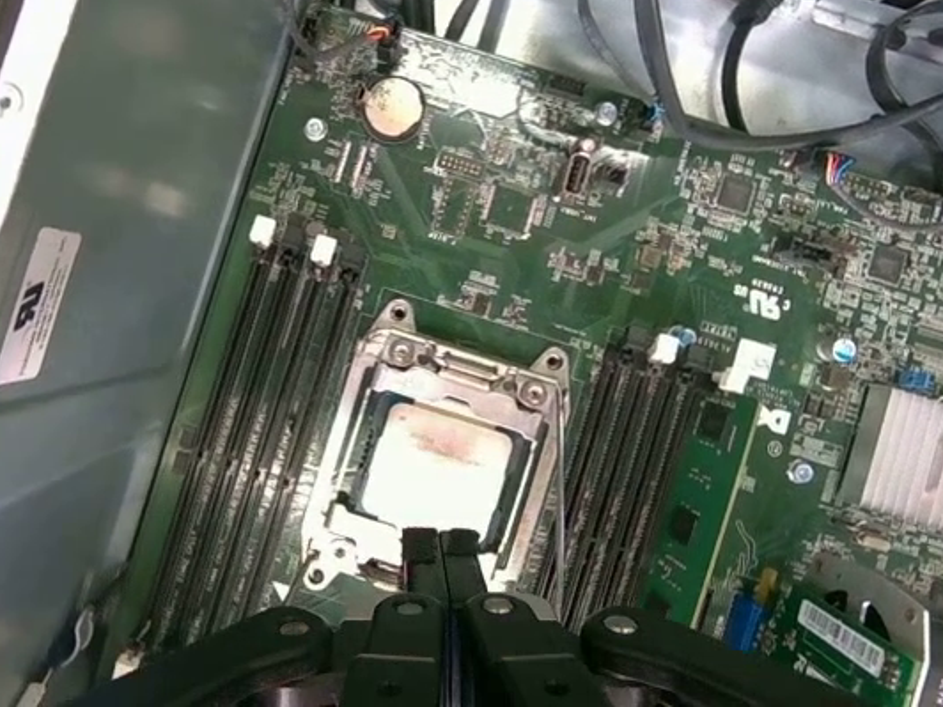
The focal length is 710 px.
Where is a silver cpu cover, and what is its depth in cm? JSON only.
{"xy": [444, 440], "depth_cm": 23.2}
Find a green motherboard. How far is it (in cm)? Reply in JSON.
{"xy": [715, 312], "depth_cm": 24.2}
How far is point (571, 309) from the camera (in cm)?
24.2
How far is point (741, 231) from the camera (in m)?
0.243
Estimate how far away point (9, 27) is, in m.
0.094
